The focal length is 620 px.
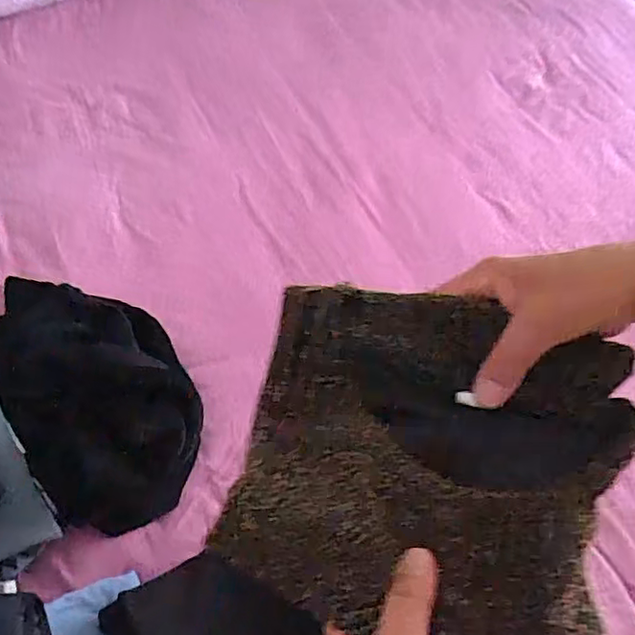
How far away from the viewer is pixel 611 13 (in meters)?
1.404

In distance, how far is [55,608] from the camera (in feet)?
1.952

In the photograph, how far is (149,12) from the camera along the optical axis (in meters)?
1.291

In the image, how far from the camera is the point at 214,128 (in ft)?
3.595

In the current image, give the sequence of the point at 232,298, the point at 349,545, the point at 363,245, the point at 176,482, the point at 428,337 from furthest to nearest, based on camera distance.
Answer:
the point at 363,245
the point at 232,298
the point at 176,482
the point at 428,337
the point at 349,545

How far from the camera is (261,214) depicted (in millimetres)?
1014

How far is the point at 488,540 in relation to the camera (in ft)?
1.084

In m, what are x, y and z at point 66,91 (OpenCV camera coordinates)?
(-0.470, -0.416, 1.147)

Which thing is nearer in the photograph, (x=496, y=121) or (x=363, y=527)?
(x=363, y=527)

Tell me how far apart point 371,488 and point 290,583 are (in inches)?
2.60

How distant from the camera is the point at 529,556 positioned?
33.1 cm

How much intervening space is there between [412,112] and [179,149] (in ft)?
1.394

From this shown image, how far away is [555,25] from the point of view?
4.394 ft

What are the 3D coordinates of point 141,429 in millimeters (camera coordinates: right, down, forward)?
(-188, 120, 635)

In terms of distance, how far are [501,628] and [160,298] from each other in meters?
0.684

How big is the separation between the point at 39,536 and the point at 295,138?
2.522 feet

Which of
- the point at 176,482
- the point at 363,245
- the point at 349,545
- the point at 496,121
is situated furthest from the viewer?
the point at 496,121

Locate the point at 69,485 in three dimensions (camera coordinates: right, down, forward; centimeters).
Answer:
(-27.3, 18.5, 64.4)

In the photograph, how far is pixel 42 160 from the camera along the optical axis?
1011 mm

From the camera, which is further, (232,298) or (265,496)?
(232,298)

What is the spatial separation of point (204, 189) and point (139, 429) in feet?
1.633

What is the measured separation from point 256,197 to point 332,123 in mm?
237

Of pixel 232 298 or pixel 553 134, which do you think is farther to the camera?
pixel 553 134
